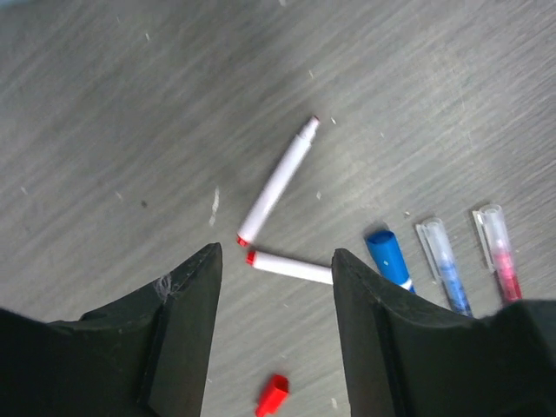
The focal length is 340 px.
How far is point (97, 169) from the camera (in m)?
0.191
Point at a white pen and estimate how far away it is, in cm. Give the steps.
Location: (301, 142)
Endpoints: (240, 244), (316, 118)
Size in pixels = sqrt((316 - 240)^2 + (244 - 118)^2) = 147 px
Real size: about 8.3 cm
Distance from the camera = focal length * real size / size in pixels = 340 * 8.3 / 147 = 19.2 cm
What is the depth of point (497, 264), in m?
0.205
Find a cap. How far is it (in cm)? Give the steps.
Location: (383, 245)
Endpoints: (377, 264), (401, 253)
Size in pixels = sqrt((401 - 377)^2 + (264 - 253)^2) = 26 px
Real size: about 1.5 cm
Distance from the camera = focal length * real size / size in pixels = 340 * 1.5 / 26 = 19.6 cm
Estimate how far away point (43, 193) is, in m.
0.196
